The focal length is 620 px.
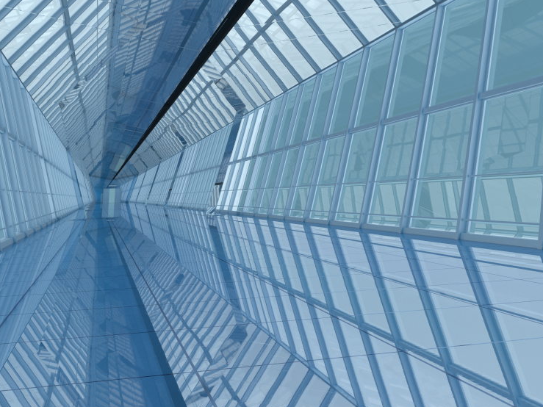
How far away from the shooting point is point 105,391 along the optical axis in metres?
2.94

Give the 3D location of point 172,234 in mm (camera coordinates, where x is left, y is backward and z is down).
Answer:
(2024, -13731, 574)

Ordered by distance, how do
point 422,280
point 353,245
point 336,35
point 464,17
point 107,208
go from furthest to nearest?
point 107,208 → point 464,17 → point 336,35 → point 353,245 → point 422,280

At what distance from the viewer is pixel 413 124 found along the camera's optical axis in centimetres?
3665

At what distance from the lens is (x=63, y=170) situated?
24623 millimetres

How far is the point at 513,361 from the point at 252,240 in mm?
8311

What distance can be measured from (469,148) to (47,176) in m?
17.7

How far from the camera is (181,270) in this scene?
7.19m

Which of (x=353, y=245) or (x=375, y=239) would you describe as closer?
(x=353, y=245)

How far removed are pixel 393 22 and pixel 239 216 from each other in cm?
1187

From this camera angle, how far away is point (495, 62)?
42129mm

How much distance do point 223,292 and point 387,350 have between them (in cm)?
232

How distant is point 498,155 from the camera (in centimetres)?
4054

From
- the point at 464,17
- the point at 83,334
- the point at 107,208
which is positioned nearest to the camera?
the point at 83,334

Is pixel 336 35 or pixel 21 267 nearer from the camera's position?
pixel 21 267

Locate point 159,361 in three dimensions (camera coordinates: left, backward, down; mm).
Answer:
(530, -3407, 700)

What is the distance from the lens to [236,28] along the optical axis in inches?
427

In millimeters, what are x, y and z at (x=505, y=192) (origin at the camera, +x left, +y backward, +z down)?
(-14505, -40506, -709)

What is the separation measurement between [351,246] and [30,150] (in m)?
13.5

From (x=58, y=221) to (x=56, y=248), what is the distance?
1353 cm

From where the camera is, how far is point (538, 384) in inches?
112

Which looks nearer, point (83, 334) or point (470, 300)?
point (83, 334)

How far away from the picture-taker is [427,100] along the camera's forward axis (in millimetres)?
12492
